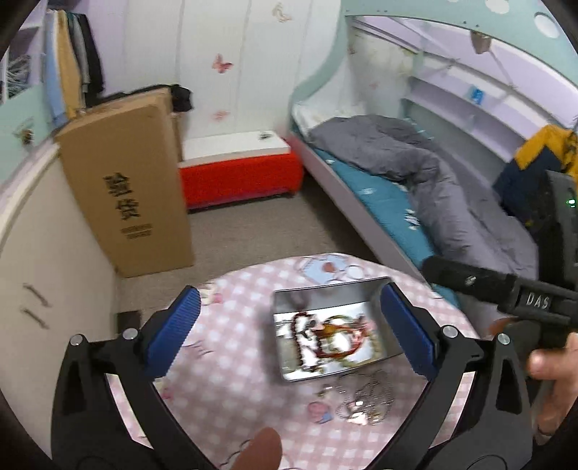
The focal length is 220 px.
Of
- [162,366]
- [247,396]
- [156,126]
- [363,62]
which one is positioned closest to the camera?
[162,366]

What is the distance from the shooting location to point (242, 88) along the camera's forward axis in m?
1.23

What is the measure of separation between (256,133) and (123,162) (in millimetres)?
993

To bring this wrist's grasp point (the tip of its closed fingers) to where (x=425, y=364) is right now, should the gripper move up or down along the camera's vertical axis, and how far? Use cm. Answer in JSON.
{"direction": "down", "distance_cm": 1.7}

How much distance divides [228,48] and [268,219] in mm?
1131

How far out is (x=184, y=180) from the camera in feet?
3.71

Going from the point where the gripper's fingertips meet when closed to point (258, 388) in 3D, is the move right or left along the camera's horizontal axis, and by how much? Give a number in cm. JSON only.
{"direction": "left", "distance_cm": 3.6}

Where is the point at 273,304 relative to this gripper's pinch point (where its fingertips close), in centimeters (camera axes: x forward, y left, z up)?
(8.1, 1.7, -4.6)

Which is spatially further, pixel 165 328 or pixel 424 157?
pixel 424 157

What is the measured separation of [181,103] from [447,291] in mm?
1477

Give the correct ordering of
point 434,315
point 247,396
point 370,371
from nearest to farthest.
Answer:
point 247,396, point 370,371, point 434,315

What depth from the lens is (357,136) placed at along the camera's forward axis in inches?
50.24

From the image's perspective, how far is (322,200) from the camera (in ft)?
5.35

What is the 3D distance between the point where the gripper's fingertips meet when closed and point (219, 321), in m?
0.17

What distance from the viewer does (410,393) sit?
19.2cm

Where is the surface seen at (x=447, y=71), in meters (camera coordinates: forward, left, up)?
(1.197, -1.327, 1.281)

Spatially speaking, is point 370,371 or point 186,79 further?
point 186,79

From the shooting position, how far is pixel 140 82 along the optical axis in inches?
35.25

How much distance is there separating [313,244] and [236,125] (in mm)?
943

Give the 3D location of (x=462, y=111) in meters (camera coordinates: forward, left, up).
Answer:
(1.208, -1.357, 0.884)

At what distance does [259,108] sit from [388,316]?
154.4 centimetres

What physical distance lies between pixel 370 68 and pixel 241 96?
1.05 meters

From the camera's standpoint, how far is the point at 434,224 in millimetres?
774

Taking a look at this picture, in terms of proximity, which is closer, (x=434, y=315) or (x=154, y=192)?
(x=434, y=315)

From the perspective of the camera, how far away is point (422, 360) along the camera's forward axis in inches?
2.42

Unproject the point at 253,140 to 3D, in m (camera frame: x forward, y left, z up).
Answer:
(1.351, 0.240, 0.527)

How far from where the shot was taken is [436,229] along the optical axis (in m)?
0.76
